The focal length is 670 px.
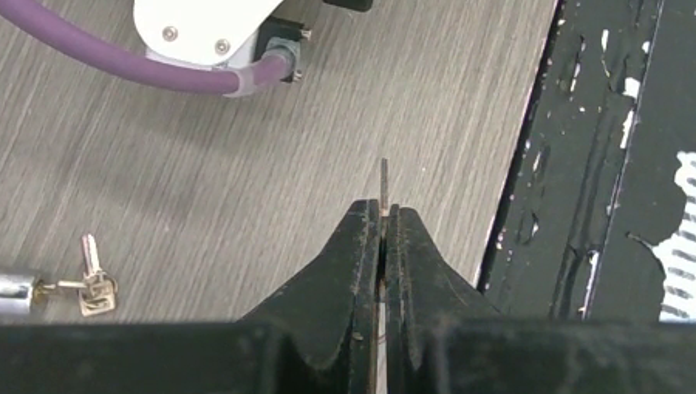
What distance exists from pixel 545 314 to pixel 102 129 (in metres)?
0.263

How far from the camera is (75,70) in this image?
1.211 feet

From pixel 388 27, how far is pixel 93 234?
19.8 centimetres

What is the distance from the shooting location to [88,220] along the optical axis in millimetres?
361

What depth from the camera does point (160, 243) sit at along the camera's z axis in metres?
0.362

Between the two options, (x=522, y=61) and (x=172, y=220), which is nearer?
(x=172, y=220)

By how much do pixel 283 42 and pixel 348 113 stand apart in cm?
11.6

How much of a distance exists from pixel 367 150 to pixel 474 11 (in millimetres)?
109

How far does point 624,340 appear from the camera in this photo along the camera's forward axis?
0.034 metres

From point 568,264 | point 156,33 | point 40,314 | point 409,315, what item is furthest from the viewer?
point 568,264

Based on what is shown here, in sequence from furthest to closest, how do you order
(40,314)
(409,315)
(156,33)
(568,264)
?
1. (568,264)
2. (40,314)
3. (156,33)
4. (409,315)

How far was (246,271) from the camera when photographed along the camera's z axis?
36.4 cm

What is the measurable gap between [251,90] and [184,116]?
4.90 inches

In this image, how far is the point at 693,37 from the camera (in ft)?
1.308

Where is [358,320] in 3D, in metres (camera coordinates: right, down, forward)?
(0.001, 0.015, 0.086)

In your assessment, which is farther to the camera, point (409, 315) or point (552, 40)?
point (552, 40)

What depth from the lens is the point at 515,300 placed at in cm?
37.2

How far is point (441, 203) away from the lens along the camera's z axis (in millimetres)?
377

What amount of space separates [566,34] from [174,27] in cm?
25.1

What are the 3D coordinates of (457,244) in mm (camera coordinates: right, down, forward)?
(62, 26, 375)

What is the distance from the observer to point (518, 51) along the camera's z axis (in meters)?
0.391

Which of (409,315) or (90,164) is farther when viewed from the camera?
(90,164)

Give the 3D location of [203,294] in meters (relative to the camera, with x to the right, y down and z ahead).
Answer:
(-0.075, 0.050, 0.361)
